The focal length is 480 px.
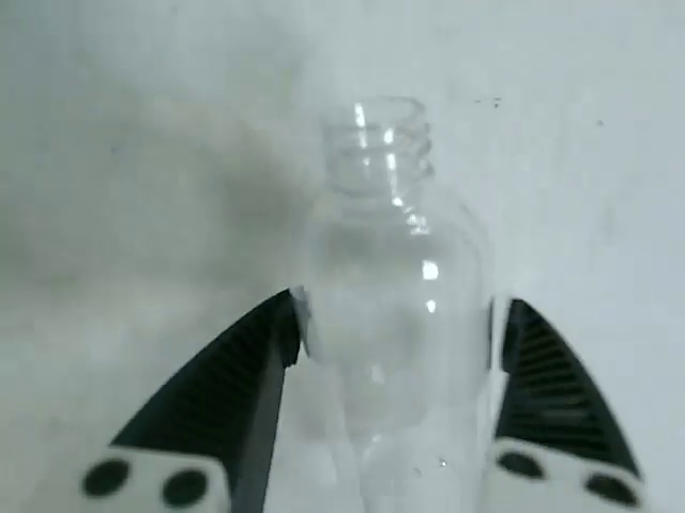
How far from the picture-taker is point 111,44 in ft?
0.367

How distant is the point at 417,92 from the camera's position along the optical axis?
0.412ft

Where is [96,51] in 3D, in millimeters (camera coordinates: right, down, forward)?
(-59, -48, 112)

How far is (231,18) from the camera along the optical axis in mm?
114

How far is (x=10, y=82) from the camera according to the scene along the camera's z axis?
0.363ft

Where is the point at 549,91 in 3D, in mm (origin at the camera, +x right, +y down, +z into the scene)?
(53, -45, 131)

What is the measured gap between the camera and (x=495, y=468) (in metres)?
0.076

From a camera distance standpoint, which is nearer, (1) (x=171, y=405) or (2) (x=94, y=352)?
(1) (x=171, y=405)

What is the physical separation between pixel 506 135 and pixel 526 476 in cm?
9.0

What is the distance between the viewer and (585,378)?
9.8 centimetres

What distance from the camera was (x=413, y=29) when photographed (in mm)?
121

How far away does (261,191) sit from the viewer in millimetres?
126

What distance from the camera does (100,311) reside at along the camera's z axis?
12.8cm

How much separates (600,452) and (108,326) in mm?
118

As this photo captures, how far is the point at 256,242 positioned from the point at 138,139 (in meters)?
0.038

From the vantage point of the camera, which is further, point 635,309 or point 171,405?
point 635,309

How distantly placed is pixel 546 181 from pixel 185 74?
0.100m

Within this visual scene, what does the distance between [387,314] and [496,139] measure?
0.188ft

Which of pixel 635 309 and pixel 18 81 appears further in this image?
pixel 635 309

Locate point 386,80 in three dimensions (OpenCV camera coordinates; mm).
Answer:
(9, -45, 123)

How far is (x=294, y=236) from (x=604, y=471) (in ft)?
0.286
